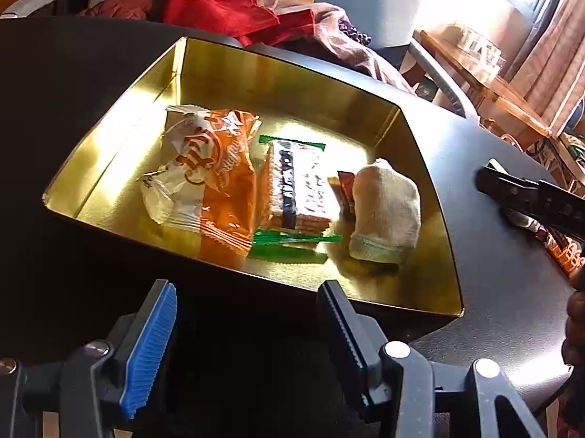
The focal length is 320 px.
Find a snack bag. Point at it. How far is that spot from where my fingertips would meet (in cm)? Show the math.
Where the fingertips would meet: pixel (244, 284), depth ≈ 13.1 cm
Snack bag: pixel (204, 192), depth ≈ 21.1 cm
Ahead = object depth - fingertip depth = 21.1 - 13.1 = 8.0 cm
Right of the fingertips ≈ -2.7 cm
Down from the fingertips ≈ -4.0 cm
Distance = √(ahead² + right² + down²) = √(8.0² + (-2.7)² + (-4.0)²) = 9.3 cm
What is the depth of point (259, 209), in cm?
23.7
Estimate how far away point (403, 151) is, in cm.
32.0
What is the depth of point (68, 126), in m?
0.286
